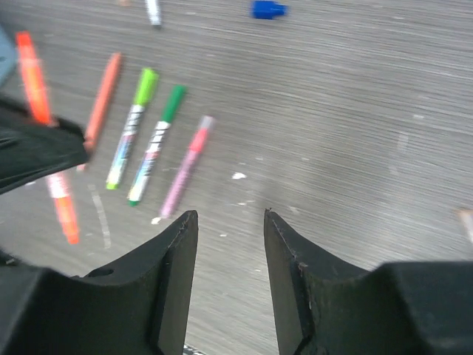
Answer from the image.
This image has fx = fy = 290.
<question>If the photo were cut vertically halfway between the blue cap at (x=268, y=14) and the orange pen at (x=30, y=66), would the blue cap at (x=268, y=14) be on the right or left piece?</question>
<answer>right</answer>
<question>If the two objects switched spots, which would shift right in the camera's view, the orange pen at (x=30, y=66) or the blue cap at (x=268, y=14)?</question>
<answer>the orange pen</answer>
